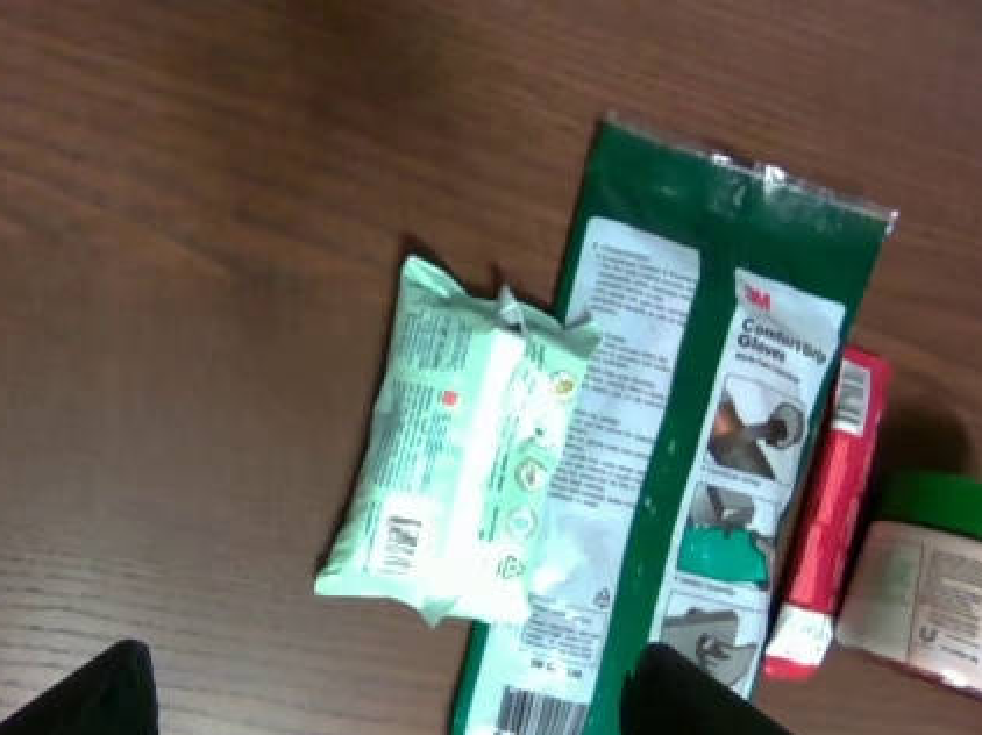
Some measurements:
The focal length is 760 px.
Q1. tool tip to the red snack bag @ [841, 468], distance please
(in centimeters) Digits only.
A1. 32.2

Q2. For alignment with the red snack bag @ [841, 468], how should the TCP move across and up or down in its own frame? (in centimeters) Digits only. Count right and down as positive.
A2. 20.7, 9.8

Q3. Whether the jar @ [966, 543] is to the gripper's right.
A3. yes

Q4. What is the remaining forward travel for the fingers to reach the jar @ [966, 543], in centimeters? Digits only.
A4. 18.0

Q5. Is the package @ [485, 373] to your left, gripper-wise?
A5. no

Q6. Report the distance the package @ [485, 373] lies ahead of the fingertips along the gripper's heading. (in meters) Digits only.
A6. 0.186

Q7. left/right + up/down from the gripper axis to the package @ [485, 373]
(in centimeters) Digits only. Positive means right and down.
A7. 3.6, 3.5

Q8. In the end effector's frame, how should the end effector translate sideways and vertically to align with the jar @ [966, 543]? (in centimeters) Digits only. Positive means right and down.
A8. 23.5, 10.6

